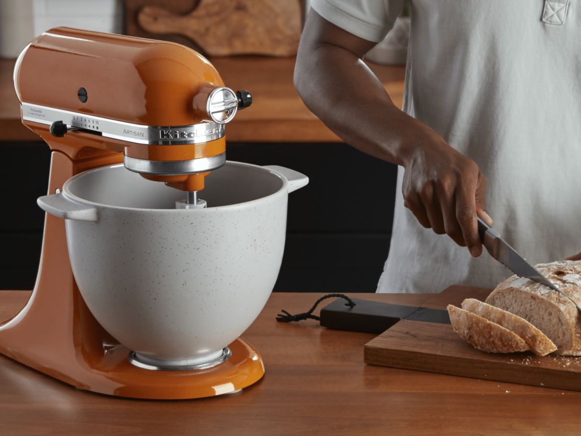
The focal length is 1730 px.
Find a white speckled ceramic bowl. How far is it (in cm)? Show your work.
Position in the image: (175, 256)
Edge pixels: (71, 261), (282, 250)
Size in the image = √((282 − 71)² + (261 − 250)²) = 211 px
Physical size ≈ 20.0 cm
Distance = focal length × physical size / size in the image = 1730 × 20.0 / 211 = 164.0 cm
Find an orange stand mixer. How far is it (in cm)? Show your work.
Position in the image: (148, 143)
Edge pixels: (109, 394), (123, 36)
Size in the image = √((123 − 109)² + (394 − 36)²) = 358 px
Physical size ≈ 34.3 cm
Distance = focal length × physical size / size in the image = 1730 × 34.3 / 358 = 165.8 cm
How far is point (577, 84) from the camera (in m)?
2.15
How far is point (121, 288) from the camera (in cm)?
161.7
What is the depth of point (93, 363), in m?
1.70
